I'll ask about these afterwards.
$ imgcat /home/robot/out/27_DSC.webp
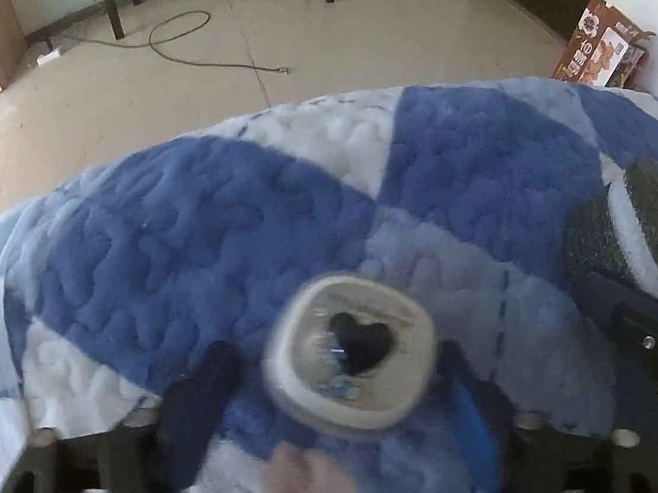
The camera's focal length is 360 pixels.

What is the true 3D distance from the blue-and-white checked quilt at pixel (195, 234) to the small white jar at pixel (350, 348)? 74mm
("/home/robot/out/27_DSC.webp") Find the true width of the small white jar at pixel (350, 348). 44mm
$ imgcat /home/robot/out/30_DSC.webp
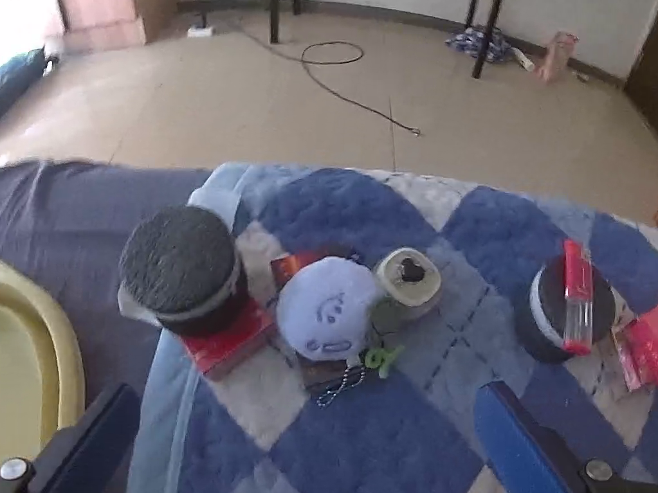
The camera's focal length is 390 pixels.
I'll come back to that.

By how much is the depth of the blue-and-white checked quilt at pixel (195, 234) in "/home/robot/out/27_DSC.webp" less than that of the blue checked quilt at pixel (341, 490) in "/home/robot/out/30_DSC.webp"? 87mm
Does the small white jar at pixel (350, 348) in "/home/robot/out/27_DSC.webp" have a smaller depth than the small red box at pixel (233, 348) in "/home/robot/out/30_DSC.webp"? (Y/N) Y
